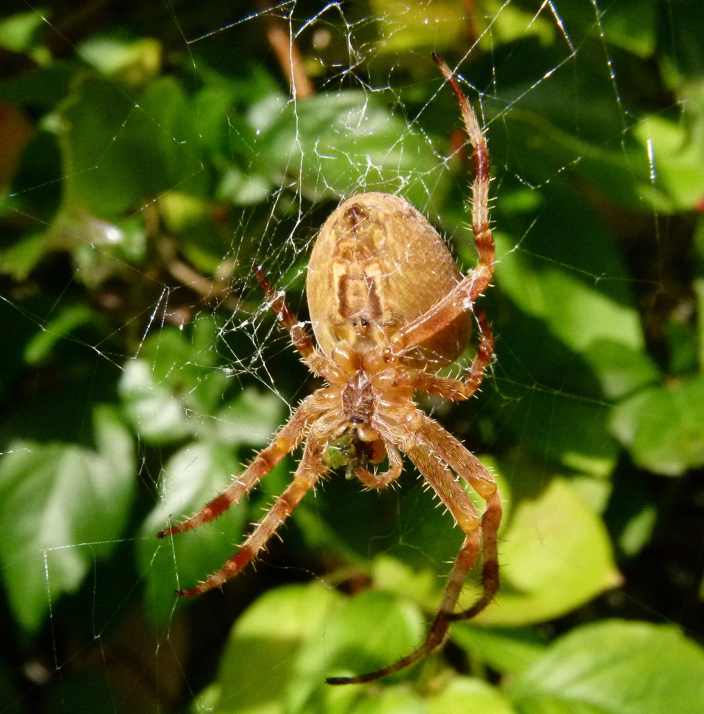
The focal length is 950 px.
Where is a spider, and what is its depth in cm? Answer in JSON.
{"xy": [381, 371], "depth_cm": 7.0}
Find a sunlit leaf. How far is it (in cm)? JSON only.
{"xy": [550, 560], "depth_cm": 7.4}
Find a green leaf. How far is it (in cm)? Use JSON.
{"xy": [351, 150], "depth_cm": 7.2}
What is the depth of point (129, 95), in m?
0.073
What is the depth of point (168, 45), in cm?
7.8
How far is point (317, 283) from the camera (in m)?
0.066
